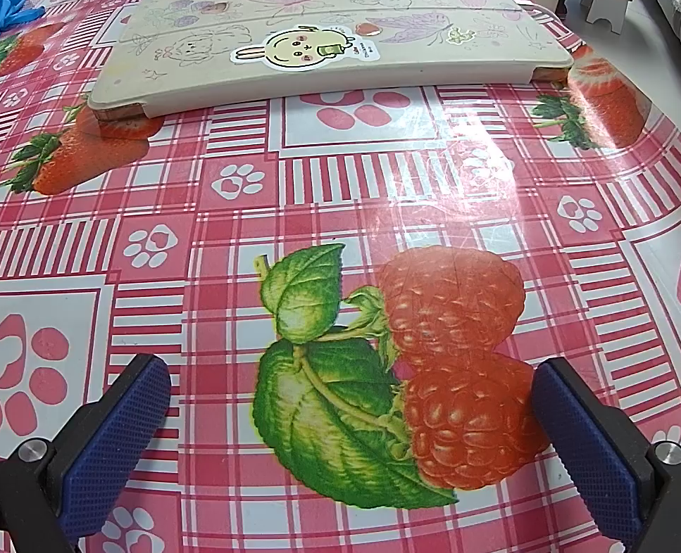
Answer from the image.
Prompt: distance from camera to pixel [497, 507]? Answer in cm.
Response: 9.6cm

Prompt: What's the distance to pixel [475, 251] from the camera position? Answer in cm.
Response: 13.6cm

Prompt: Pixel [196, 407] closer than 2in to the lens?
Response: no

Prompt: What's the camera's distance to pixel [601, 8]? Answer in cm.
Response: 130.7cm

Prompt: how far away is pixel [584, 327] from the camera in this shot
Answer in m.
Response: 0.120m

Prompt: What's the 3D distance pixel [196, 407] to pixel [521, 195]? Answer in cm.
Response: 13.0cm

